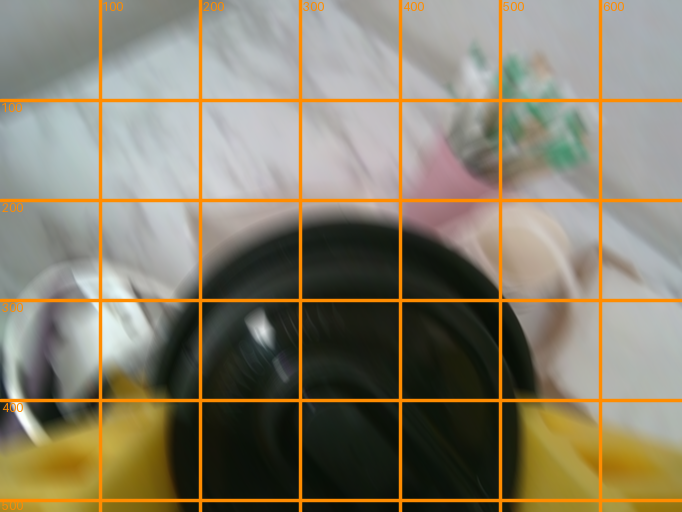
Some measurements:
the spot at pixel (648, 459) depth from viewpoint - 2.6 in
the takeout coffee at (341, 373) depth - 3.1 in
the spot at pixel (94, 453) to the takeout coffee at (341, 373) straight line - 1.7 in
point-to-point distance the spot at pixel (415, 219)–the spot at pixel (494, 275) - 8.5 in
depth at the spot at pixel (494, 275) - 13.9 in
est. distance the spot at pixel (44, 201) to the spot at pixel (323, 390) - 22.6 in
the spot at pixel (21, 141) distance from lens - 21.4 in
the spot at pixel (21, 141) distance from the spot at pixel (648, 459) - 27.2 in
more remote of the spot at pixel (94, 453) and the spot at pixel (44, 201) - The spot at pixel (44, 201)
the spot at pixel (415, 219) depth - 21.9 in
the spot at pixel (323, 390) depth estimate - 3.2 in
